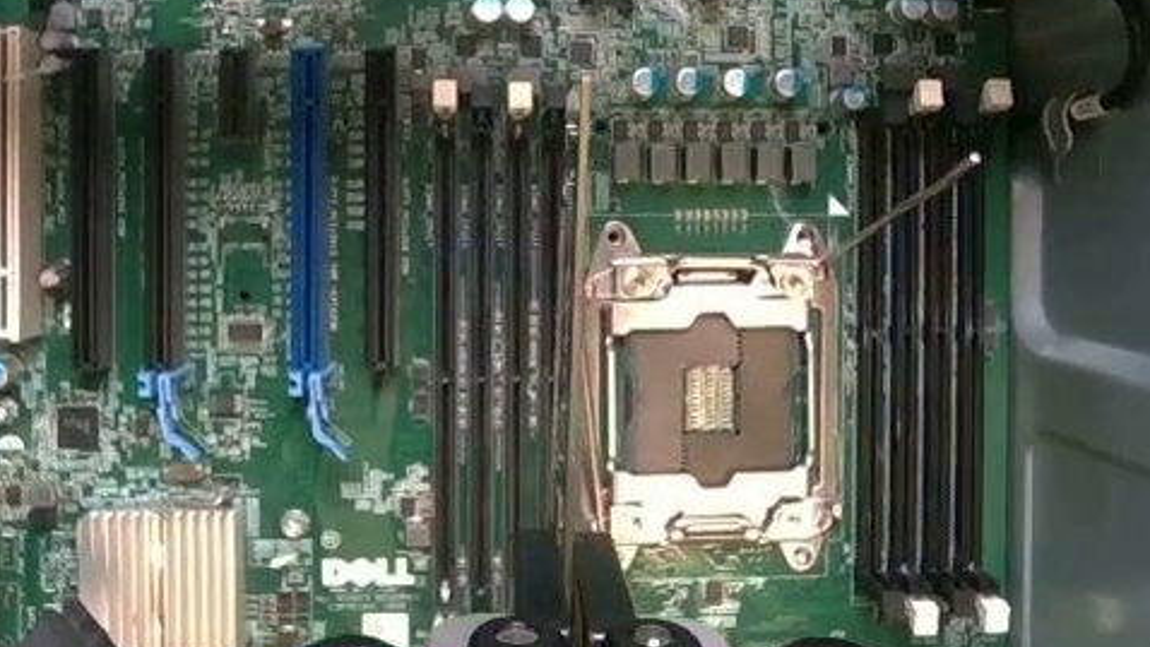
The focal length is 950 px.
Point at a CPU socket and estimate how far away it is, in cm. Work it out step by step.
Location: (713, 349)
Opposite edges: (714, 258), (714, 542)
Span in the image = 542 − 258 = 284 px
Real span ≈ 8.3 cm
Depth = focal length × real span / span in the image = 950 × 8.3 / 284 = 27.8 cm
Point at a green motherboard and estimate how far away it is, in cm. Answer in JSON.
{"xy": [145, 424], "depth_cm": 27.3}
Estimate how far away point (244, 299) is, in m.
0.274
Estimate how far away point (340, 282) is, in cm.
27.6
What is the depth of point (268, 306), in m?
0.275
